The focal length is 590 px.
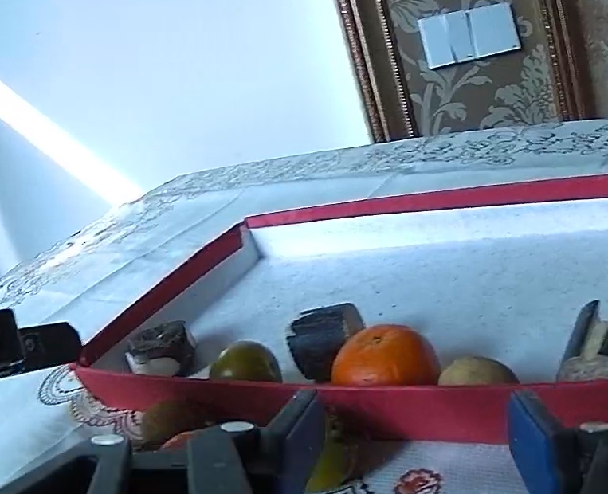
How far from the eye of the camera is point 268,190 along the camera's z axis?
0.676 metres

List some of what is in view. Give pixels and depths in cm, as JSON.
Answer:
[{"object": "yellowish fruit", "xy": [477, 371], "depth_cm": 20.6}, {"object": "green fruit", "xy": [246, 363], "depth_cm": 26.8}]

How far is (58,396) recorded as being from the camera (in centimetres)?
35.9

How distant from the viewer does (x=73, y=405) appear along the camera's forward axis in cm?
34.1

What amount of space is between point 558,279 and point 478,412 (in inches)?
5.12

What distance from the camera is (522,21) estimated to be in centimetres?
96.8

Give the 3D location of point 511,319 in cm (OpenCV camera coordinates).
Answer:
(10.0, 3.6, 27.4)

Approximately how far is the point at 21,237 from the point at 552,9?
1096mm

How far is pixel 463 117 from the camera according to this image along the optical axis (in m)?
1.011

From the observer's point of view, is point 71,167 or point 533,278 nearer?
point 533,278

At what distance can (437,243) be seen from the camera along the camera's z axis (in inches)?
15.07

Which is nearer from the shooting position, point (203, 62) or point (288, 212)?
point (288, 212)

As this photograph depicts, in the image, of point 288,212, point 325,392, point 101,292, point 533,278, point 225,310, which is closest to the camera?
point 325,392

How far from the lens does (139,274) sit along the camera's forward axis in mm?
538

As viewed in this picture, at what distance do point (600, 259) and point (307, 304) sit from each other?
177 mm

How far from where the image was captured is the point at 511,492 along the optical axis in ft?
0.590

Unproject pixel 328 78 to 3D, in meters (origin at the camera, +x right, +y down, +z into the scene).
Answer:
(0.037, -0.291, 1.000)

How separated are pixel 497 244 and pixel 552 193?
47mm
